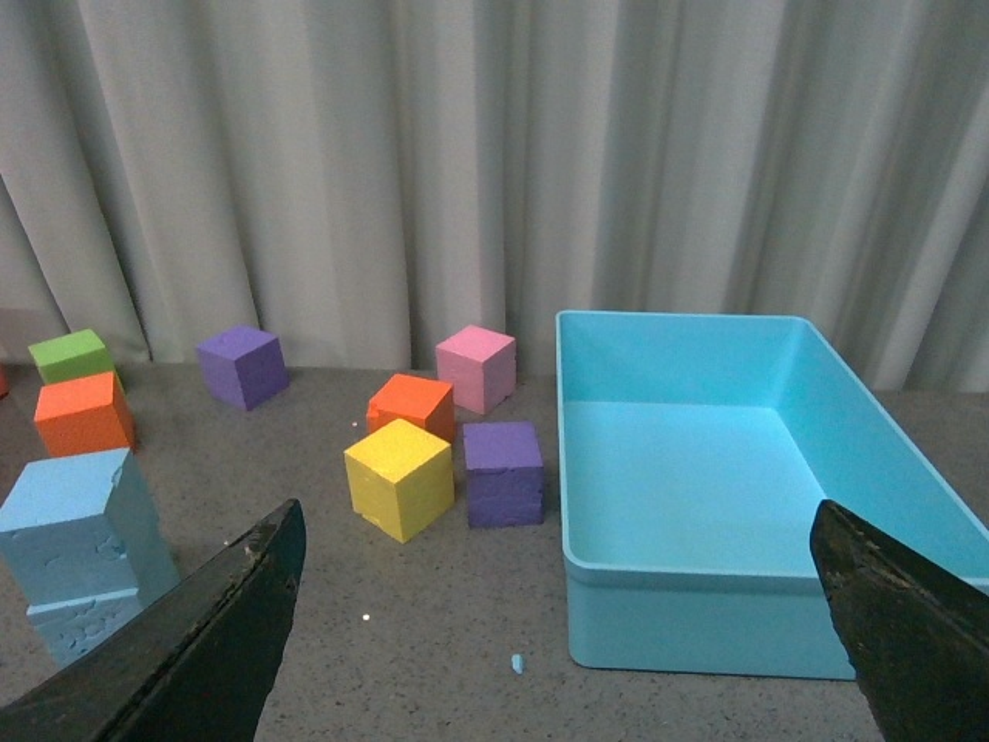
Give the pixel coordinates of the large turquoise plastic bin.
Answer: (x=727, y=517)
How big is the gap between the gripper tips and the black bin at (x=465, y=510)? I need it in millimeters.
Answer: Not found
